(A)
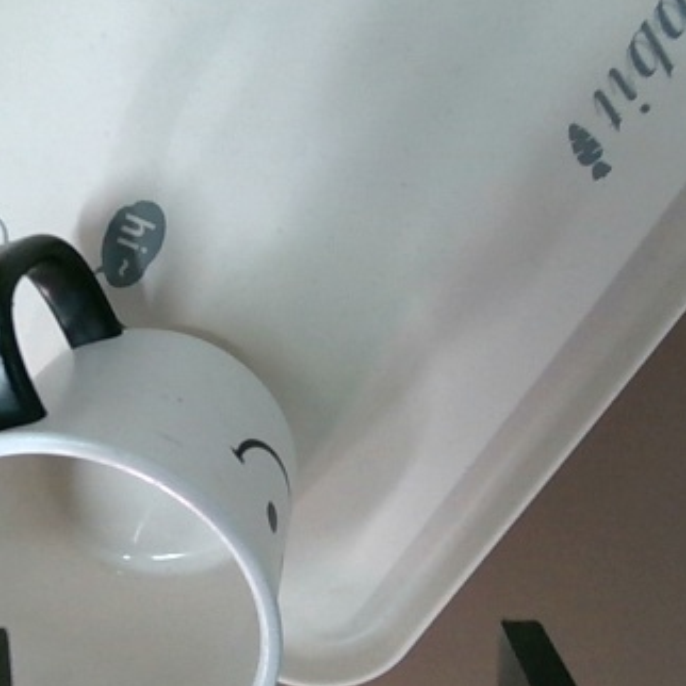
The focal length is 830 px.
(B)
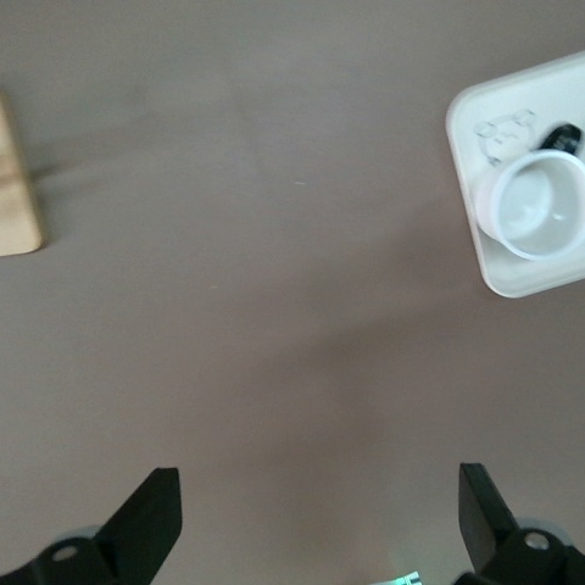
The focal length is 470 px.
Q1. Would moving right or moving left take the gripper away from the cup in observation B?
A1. Left

